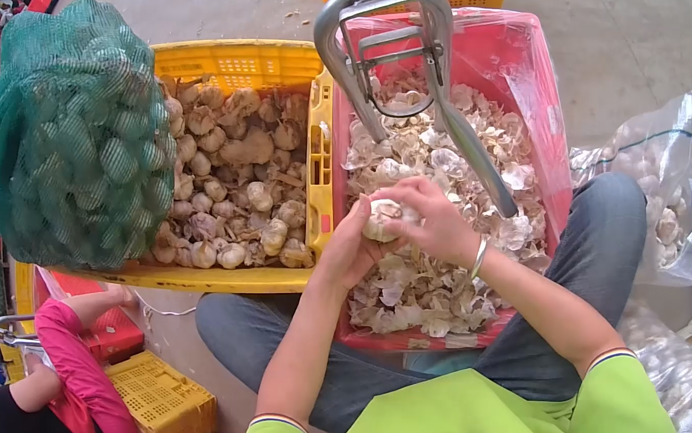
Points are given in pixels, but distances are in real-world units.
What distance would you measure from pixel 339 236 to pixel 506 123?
45.2cm

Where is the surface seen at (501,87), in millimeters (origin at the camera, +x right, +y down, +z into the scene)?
(312, -257, 543)

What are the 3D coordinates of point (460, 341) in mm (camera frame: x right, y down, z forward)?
(181, 210, 467)

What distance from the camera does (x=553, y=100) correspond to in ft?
1.46

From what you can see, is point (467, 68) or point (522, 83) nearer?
point (522, 83)

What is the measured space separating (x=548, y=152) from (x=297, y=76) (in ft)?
1.61

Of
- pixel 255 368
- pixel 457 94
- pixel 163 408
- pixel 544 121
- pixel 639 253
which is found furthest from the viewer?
pixel 163 408

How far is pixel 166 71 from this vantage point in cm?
50.1

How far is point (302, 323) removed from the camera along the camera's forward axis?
1.216 feet

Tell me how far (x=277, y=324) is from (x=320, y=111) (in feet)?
1.05

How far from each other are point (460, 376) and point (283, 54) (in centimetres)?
57.3

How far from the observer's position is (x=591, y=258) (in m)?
0.29

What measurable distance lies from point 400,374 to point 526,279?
251 millimetres

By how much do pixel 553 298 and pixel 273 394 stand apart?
0.35 meters

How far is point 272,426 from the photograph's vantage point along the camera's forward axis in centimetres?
30.5

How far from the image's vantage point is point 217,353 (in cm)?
39.1

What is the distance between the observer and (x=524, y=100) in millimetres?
496

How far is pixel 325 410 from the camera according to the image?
0.41 meters

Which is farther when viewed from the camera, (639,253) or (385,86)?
(385,86)

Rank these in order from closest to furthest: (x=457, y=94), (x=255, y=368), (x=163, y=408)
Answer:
(x=255, y=368) < (x=457, y=94) < (x=163, y=408)

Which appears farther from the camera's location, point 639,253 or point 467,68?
point 467,68

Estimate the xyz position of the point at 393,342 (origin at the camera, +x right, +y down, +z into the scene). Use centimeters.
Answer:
(7.5, 21.3, 49.6)

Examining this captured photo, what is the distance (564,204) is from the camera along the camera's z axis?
0.44 meters
